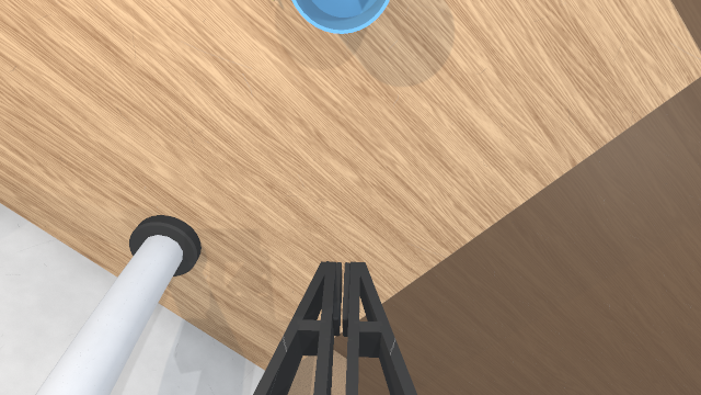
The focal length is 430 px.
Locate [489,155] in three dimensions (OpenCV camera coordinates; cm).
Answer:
(16.7, -5.1, 51.4)

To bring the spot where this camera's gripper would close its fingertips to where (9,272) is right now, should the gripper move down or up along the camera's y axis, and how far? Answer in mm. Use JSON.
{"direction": "down", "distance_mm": 68}

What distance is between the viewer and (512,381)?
1.670 m

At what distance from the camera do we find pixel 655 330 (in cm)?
152.5

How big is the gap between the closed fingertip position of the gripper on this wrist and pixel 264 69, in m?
0.388

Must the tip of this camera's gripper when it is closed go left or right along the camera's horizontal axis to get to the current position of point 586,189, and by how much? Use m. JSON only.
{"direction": "right", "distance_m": 0.695}

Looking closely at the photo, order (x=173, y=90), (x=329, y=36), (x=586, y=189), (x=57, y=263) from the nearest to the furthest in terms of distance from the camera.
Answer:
1. (x=329, y=36)
2. (x=173, y=90)
3. (x=57, y=263)
4. (x=586, y=189)

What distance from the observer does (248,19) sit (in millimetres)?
445

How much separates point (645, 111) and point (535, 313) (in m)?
1.170

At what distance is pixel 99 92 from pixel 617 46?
570mm

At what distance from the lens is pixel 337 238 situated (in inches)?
22.74

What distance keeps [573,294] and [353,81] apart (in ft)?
4.317

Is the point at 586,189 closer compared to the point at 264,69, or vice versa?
the point at 264,69

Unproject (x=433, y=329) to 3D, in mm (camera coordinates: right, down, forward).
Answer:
(299, 477, 1542)

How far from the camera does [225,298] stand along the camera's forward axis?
634 millimetres

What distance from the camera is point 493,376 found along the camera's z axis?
166.0cm

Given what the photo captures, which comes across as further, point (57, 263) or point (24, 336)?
point (57, 263)

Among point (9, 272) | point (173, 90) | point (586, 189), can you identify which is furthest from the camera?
point (586, 189)

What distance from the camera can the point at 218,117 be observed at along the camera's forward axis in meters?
0.497

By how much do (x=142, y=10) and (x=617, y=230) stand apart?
1396mm

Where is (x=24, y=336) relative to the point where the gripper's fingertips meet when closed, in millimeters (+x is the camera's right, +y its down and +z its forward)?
(-367, 134, 353)

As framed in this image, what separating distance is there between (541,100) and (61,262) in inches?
25.13

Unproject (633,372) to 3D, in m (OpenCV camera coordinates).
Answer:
(1.084, 0.669, 1.633)

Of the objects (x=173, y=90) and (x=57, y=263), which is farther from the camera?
(x=57, y=263)

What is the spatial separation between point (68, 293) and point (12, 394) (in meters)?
0.136

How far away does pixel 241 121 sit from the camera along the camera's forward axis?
499 mm

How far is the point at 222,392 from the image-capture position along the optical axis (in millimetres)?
625
